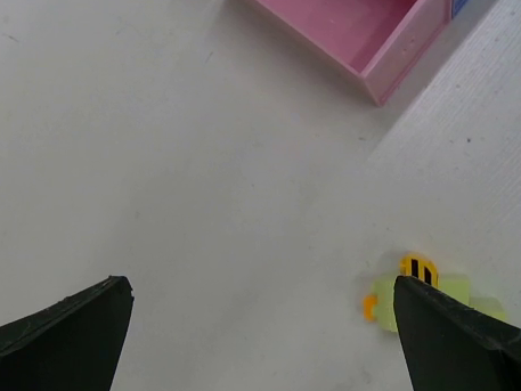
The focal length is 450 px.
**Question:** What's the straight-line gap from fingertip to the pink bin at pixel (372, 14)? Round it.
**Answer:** around 10 in

